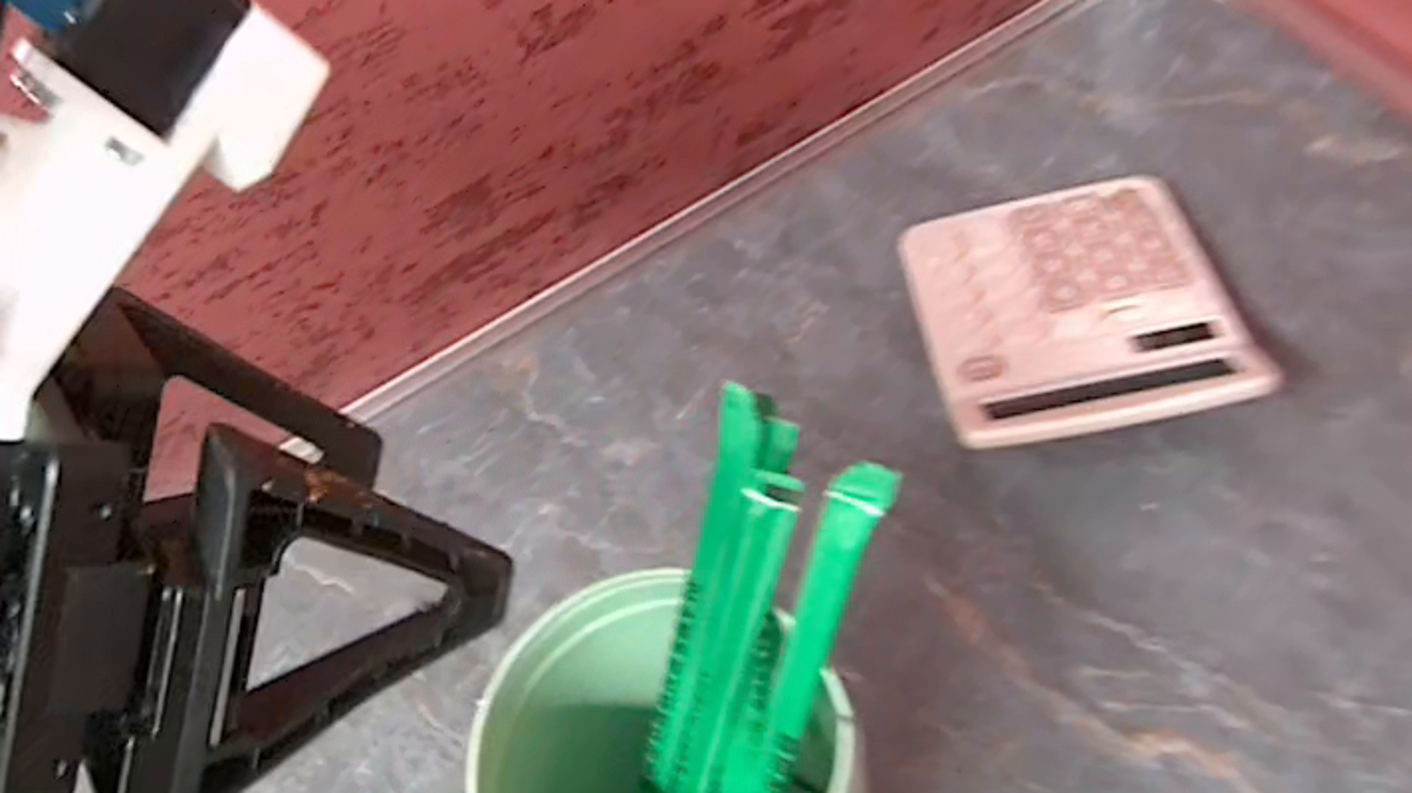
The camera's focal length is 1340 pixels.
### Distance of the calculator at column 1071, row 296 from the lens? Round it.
About 0.58 meters

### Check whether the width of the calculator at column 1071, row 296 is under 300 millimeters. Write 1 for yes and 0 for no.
1

